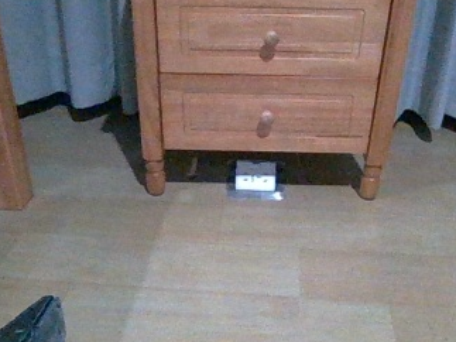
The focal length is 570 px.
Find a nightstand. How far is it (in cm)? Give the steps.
Location: (274, 14)
Edge pixels: (136, 45), (406, 50)
Size in the image = sqrt((406 - 136)^2 + (50 - 45)^2) = 270 px
Physical size: about 43.7 cm
Depth = focal length * physical size / size in the image = 570 * 43.7 / 270 = 92.3 cm
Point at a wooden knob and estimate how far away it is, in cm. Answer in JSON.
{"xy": [266, 123], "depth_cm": 99.5}
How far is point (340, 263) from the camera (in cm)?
94.2
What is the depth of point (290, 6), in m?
0.893
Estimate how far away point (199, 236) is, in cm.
100.6
